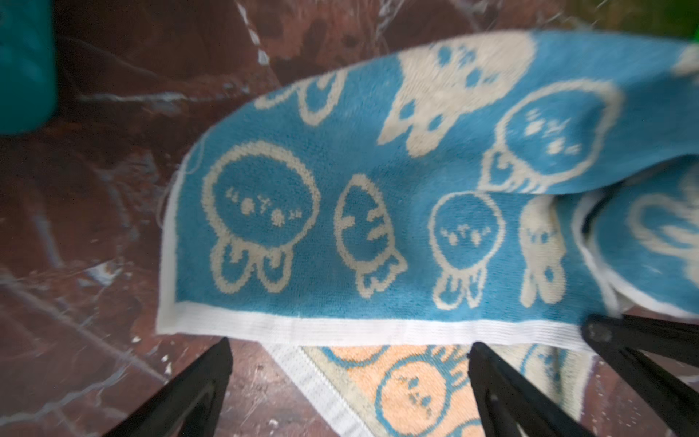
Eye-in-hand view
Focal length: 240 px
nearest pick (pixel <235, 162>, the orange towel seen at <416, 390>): Pixel <235, 162>.
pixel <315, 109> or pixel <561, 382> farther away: Pixel <561, 382>.
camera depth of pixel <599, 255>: 13.6 cm.
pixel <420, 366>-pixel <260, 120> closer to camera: Pixel <260, 120>.
